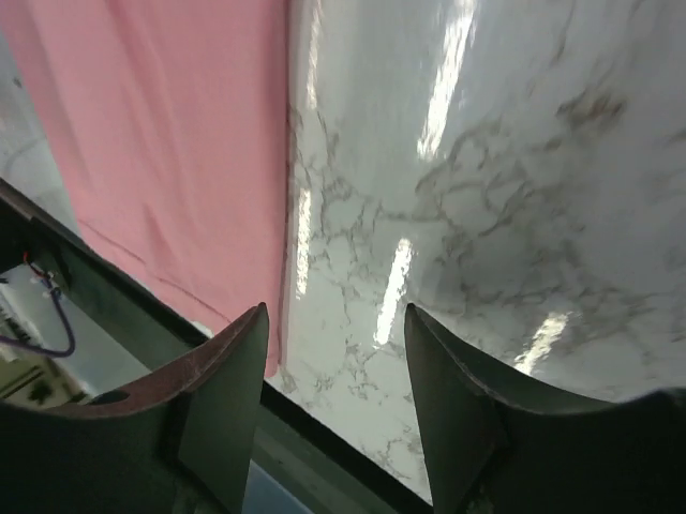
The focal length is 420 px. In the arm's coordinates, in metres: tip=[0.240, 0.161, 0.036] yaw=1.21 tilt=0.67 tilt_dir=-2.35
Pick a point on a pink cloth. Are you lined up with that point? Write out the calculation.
Pink cloth: at (158, 95)
Where the gripper would land, going straight down: (375, 278)
Gap right in the picture ≈ -0.117 m
Gap up in the picture ≈ 0.054 m
Picture right, in the arm's axes = (cos(yaw), sin(yaw)) = (cos(1.21), sin(1.21)) = (0.353, 0.936)
Picture up, in the arm's axes = (-sin(yaw), cos(yaw)) = (-0.936, 0.353)
Move = gap right * picture right + gap up * picture up = -0.117 * (0.353, 0.936) + 0.054 * (-0.936, 0.353) = (-0.092, -0.090) m
New position = tip + move = (0.240, 0.161) + (-0.092, -0.090) = (0.148, 0.071) m
Distance to move = sqrt((-0.092)^2 + (-0.090)^2) = 0.129 m
Lined up (within 0.02 m)? 0.129 >= 0.02, so no
